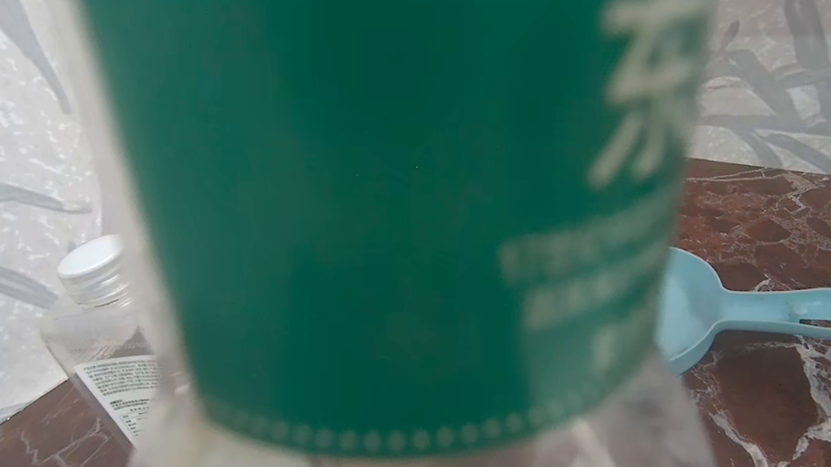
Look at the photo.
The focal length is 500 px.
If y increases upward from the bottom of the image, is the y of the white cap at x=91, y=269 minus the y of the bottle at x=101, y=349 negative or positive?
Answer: Positive.
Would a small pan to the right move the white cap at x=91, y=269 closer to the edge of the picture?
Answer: Yes.
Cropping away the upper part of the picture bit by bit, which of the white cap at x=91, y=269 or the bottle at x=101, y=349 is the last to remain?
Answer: The bottle.
